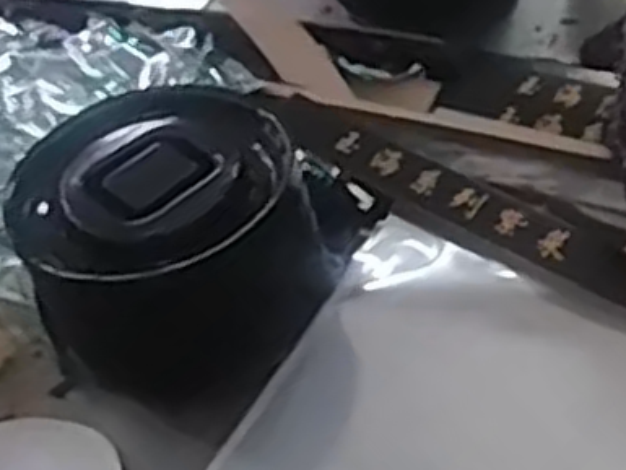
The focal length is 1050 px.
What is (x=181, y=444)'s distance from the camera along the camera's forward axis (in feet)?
2.063

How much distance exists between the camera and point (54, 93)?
79.3cm

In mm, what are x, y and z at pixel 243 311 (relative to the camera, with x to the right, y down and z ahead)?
(-41, 47, 664)

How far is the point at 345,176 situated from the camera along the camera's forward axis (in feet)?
2.265

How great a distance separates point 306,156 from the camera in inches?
27.55

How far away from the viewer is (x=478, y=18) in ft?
2.684

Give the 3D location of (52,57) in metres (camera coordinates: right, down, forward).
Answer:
(-0.193, -0.134, 0.848)

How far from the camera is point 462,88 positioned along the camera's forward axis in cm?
80.1

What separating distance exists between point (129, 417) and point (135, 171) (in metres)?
0.149

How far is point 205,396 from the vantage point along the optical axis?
0.645 m

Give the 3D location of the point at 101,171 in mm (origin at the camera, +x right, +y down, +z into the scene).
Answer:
(-116, -35, 621)

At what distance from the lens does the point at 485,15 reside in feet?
2.680

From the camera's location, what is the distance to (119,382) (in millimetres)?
665
